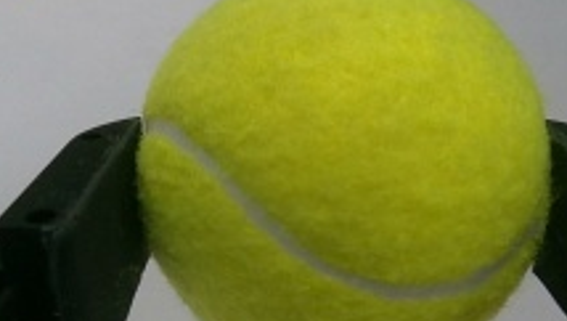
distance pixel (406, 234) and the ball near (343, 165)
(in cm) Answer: 1.3
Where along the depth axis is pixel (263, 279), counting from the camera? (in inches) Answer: 3.4
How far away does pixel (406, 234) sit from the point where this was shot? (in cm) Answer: 7.9
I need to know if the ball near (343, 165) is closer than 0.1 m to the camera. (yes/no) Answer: yes
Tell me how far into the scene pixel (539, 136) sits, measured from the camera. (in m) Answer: 0.091
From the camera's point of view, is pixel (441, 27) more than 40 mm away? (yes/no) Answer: yes
